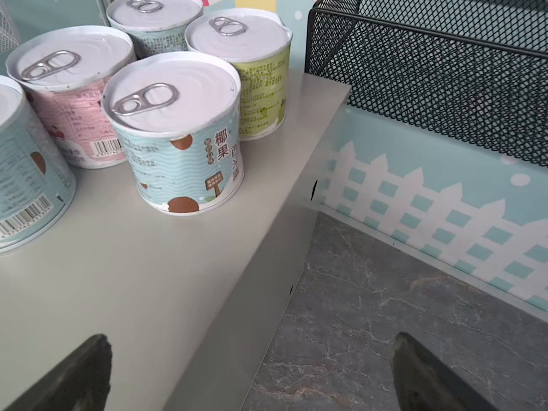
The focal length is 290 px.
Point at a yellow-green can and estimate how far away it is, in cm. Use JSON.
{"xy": [245, 35], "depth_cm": 20.0}
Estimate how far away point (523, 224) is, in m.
0.445
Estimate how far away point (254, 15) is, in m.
0.218
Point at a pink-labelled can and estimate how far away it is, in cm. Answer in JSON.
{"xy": [65, 64], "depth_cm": 17.8}
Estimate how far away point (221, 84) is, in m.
0.163
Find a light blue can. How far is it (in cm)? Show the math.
Pixel: (170, 99)
Endpoints: (127, 155), (238, 107)
Apparent span = √((238 − 127)² + (155 − 107)²) = 121 px
Physical span ≈ 6.2 cm
Depth = focal length × physical span ÷ apparent span = 290 × 6.2 ÷ 121 = 14.9 cm
